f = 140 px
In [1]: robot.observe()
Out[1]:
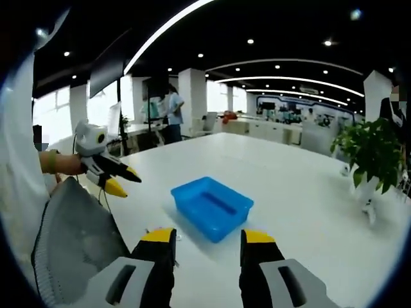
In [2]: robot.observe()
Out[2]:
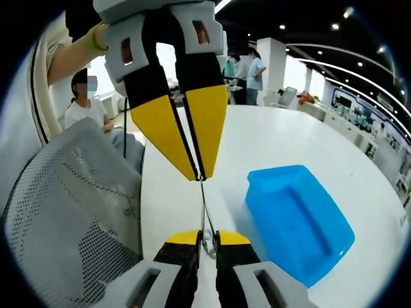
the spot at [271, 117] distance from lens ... 22.9 in.
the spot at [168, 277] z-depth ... 1.6 in.
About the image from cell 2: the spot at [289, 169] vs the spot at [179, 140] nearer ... The spot at [179, 140].
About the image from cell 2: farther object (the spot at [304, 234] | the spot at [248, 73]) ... The spot at [248, 73].
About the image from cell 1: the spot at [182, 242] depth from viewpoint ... 9.3 in.
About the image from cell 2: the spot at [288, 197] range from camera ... 8.0 in.
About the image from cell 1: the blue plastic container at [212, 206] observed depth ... 13.3 in.
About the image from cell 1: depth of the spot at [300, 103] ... 156.8 in.
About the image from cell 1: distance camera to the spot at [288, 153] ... 29.4 in.
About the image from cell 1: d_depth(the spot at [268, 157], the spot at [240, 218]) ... 16.8 in.
